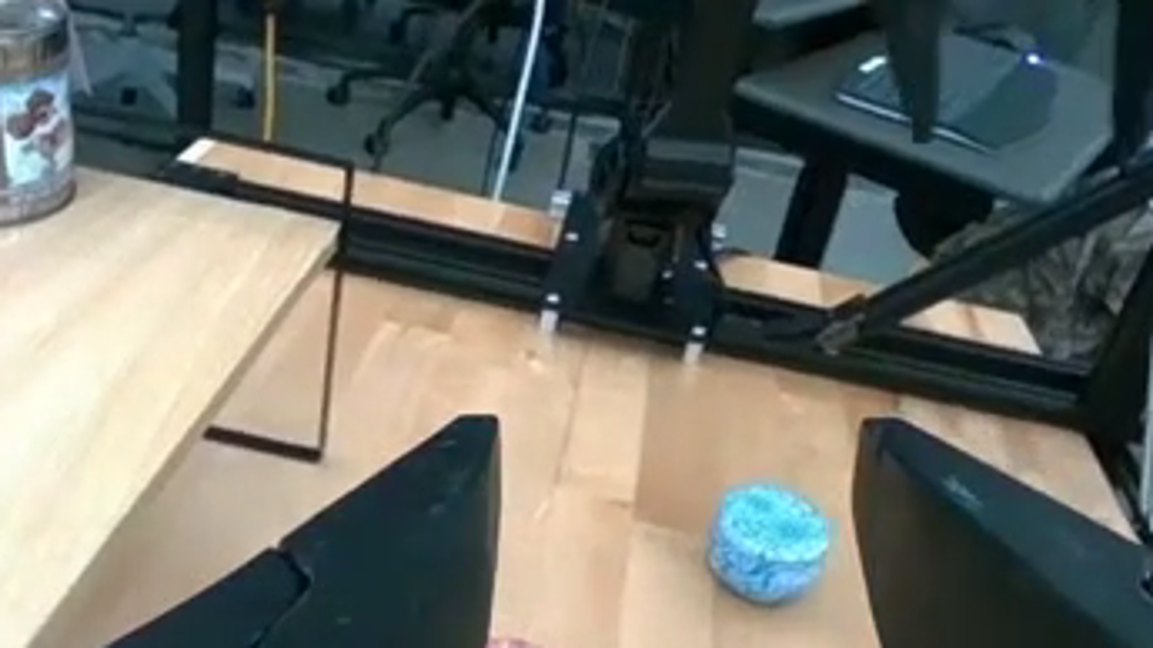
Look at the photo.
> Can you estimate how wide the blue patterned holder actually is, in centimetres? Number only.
5.7
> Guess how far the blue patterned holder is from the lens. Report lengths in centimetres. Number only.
55.9
